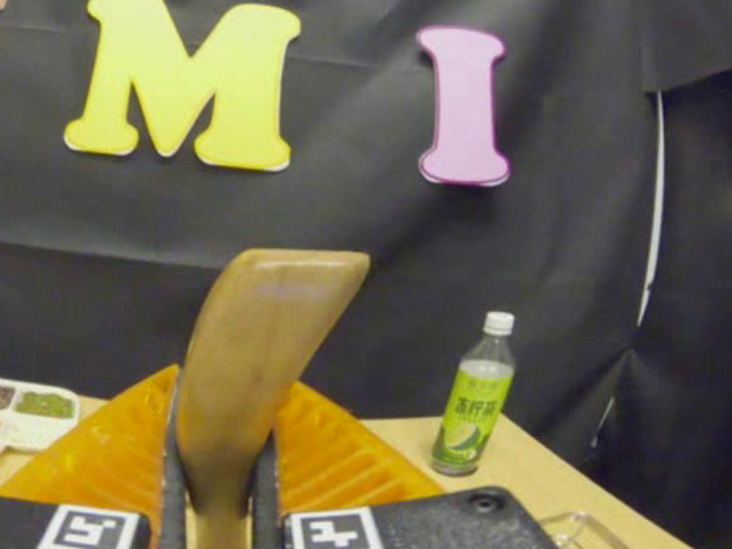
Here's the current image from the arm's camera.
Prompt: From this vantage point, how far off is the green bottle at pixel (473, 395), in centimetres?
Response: The green bottle at pixel (473, 395) sits about 52.4 cm away.

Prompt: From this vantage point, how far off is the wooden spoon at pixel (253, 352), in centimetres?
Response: The wooden spoon at pixel (253, 352) sits about 9.1 cm away.

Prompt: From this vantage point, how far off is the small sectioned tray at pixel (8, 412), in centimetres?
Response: The small sectioned tray at pixel (8, 412) sits about 44.3 cm away.

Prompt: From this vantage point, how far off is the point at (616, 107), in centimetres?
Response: The point at (616, 107) sits about 89.0 cm away.

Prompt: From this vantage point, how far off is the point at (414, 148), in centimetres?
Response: The point at (414, 148) sits about 80.0 cm away.

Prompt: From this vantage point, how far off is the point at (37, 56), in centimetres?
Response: The point at (37, 56) sits about 57.6 cm away.

